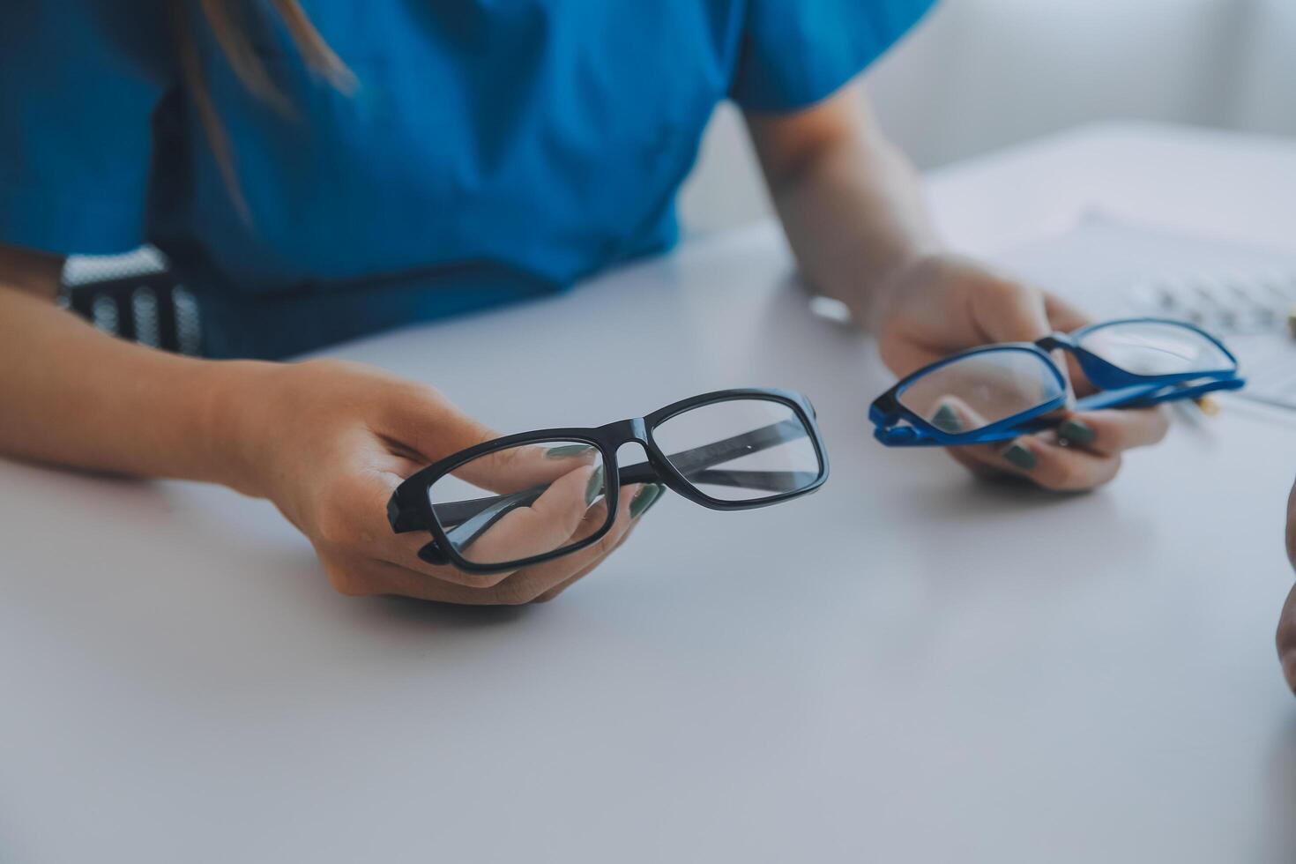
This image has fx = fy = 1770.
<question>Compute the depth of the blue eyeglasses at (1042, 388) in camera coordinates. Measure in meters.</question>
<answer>About 0.636 m</answer>
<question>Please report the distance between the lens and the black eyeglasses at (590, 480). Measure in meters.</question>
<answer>About 0.534 m</answer>
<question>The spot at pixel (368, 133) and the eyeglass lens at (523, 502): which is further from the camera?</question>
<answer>The spot at pixel (368, 133)</answer>
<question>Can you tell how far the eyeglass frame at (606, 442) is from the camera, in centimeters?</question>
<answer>About 53.6 cm</answer>
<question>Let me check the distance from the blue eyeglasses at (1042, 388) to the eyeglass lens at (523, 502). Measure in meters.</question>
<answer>About 0.212 m</answer>
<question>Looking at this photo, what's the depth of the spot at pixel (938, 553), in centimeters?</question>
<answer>About 60.5 cm</answer>
